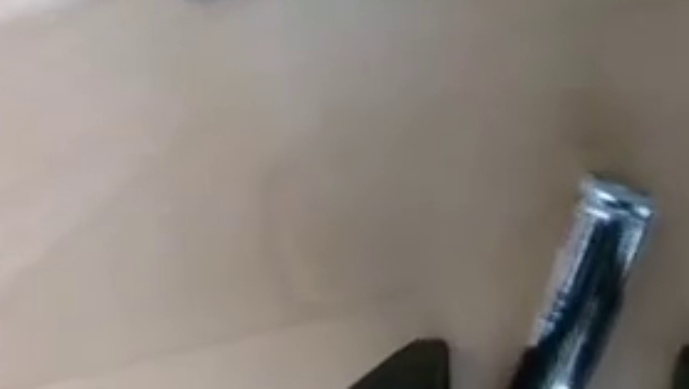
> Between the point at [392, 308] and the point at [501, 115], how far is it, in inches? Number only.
1.1
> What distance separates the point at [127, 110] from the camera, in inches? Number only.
4.1
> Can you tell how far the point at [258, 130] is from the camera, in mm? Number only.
102
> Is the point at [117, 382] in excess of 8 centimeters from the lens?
yes
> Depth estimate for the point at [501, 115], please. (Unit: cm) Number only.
9.5
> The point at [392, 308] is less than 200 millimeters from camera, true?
yes
